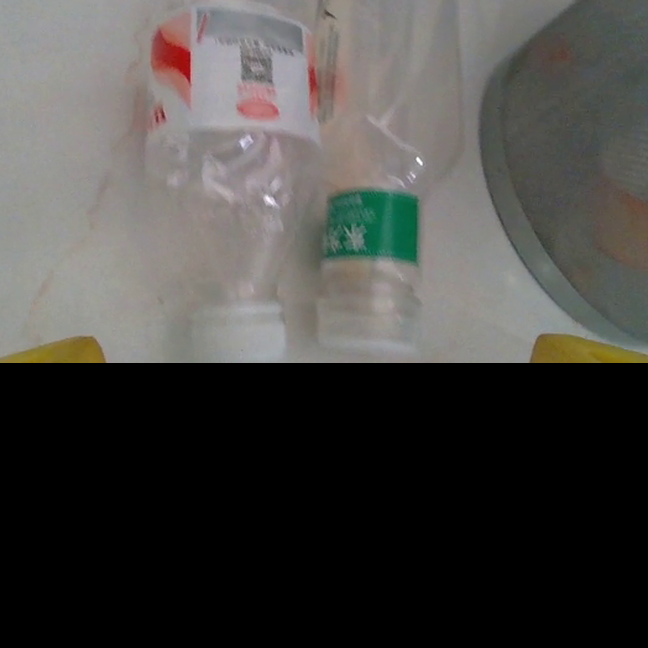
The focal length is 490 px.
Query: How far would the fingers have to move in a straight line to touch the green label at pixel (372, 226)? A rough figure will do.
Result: 95 millimeters
